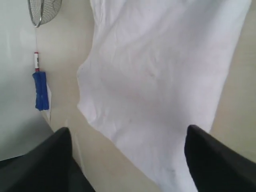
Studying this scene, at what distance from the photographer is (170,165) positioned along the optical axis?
24.2 centimetres

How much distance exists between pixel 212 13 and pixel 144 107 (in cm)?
14.4

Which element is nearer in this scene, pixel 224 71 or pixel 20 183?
pixel 20 183

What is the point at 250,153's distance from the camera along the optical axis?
16.3 centimetres

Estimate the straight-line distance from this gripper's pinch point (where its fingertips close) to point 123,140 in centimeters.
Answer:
21.6

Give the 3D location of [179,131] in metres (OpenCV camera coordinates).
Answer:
(0.059, 0.050, 0.226)

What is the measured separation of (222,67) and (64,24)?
0.462 m

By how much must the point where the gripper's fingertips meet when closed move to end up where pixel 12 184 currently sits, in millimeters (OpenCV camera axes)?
(-38, -3, -57)

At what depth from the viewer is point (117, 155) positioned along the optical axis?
35.2 centimetres

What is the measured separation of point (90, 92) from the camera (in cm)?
42.7

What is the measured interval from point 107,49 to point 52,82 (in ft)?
1.375

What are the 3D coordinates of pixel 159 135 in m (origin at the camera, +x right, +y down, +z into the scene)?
(0.041, 0.061, 0.255)

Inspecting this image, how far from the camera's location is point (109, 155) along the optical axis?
1.231 ft

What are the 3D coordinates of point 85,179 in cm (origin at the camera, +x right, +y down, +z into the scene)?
(-10.5, 22.7, 49.3)

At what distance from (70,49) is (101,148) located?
0.870 ft

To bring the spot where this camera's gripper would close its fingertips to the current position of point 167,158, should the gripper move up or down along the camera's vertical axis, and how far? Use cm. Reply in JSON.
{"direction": "down", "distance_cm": 5.4}

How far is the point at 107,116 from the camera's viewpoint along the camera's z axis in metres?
0.370

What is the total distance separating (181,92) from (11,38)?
83.1cm

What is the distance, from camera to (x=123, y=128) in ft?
1.076

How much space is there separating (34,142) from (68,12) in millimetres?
741

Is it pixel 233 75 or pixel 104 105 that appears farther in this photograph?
pixel 104 105

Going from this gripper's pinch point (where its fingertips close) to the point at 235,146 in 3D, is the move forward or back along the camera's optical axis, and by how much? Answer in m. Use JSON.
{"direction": "forward", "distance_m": 0.053}

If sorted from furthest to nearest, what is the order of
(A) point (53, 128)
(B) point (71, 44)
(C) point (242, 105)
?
(A) point (53, 128) > (B) point (71, 44) > (C) point (242, 105)

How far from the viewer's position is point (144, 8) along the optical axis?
25.8 centimetres

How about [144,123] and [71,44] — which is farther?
[71,44]

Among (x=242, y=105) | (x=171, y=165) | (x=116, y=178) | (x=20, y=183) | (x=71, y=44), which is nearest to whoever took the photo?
(x=20, y=183)

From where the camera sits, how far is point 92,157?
0.450m
